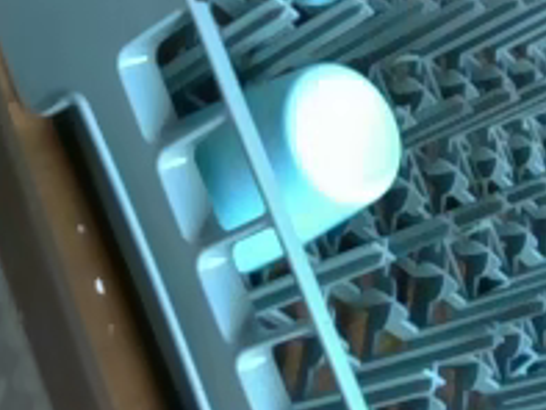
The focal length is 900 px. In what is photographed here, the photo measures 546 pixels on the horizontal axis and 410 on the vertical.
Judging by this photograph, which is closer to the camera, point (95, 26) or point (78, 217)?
point (95, 26)

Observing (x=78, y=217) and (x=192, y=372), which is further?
(x=78, y=217)

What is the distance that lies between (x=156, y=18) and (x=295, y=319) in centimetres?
11.8

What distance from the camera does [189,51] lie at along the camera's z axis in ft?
1.097

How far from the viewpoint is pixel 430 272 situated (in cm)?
49.2

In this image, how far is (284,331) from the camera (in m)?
0.323

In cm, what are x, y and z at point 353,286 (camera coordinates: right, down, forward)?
(4.2, 4.2, 45.6)

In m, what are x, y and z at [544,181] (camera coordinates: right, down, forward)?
(0.191, -0.017, 0.615)

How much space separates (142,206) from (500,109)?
334mm

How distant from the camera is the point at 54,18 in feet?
1.170

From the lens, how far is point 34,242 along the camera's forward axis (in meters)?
0.352

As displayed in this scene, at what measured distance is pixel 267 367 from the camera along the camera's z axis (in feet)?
1.094

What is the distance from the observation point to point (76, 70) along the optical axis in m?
0.354

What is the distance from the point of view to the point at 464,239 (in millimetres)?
528

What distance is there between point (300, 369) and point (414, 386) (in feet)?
0.169

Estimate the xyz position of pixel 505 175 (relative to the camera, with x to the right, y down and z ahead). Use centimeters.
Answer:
(15.5, -1.9, 58.5)

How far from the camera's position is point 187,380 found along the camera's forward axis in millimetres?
354

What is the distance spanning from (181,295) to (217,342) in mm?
22

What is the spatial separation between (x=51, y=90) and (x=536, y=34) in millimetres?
428

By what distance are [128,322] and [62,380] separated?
0.041m
